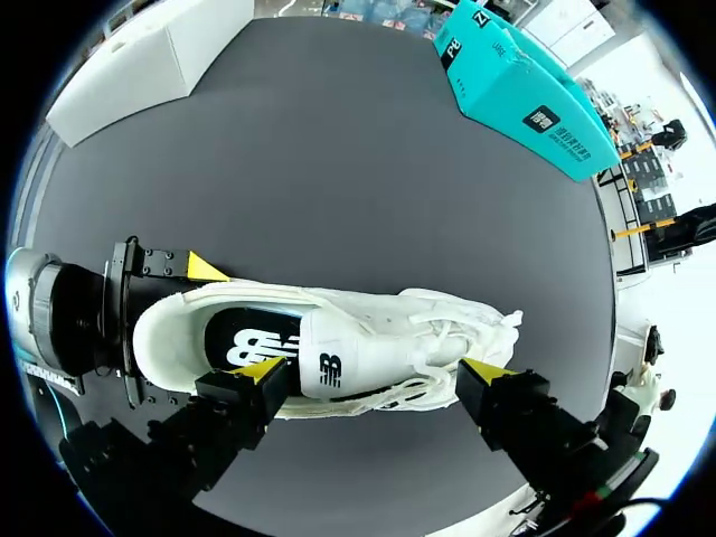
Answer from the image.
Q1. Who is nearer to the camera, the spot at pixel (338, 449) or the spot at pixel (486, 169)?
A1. The spot at pixel (338, 449) is the nearer one.

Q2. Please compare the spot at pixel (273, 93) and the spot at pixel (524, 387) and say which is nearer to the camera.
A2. The spot at pixel (524, 387) is nearer.

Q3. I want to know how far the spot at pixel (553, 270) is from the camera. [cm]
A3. 30.6 cm.

